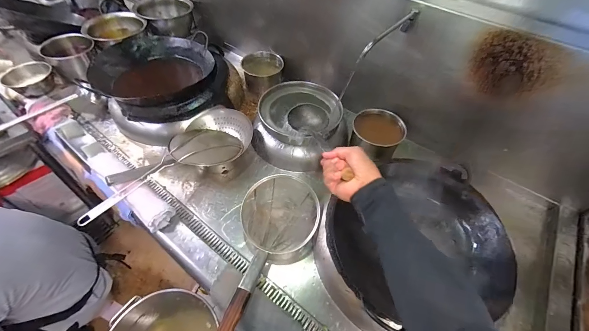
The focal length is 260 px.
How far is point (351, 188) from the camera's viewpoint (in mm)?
467

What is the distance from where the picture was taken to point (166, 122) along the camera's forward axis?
100.4 centimetres

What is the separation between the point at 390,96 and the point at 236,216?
0.74m

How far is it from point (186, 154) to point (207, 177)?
142 mm

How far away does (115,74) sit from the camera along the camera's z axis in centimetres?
100.0

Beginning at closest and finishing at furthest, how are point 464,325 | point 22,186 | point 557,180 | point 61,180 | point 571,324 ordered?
point 464,325 < point 571,324 < point 557,180 < point 22,186 < point 61,180

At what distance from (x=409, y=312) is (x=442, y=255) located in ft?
0.29

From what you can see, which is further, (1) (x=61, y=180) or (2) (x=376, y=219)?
(1) (x=61, y=180)

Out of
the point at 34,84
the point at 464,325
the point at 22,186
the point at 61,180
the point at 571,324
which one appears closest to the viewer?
the point at 464,325

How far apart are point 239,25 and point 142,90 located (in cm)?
58.0

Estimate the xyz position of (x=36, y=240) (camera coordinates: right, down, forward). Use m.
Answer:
(-0.762, 0.222, 0.778)

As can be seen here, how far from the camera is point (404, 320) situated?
348mm

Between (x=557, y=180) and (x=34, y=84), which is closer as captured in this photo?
(x=557, y=180)

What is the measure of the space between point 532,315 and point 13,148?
5.949 feet

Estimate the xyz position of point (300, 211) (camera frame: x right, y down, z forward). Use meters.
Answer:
(0.018, 0.145, 0.837)

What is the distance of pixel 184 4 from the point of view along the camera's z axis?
1.29 m

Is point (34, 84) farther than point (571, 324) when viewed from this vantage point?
Yes

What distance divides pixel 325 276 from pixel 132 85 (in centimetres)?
106.4

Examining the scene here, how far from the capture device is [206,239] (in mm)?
819

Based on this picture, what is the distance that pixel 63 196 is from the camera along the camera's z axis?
1.35m

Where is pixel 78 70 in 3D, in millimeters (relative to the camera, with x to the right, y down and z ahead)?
(-900, -395, 1096)

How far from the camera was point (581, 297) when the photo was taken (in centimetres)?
67.4

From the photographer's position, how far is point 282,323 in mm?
673
